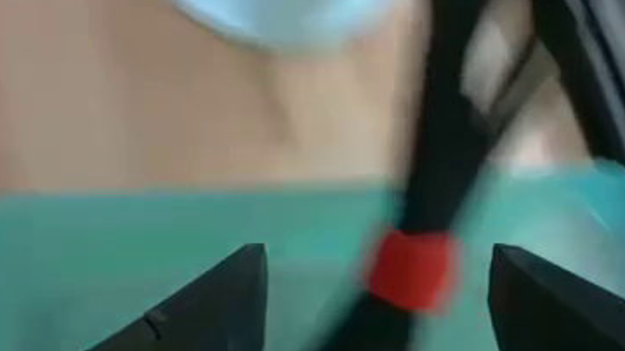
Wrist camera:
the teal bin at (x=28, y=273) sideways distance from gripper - 4 inches left
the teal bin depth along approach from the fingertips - 2 inches
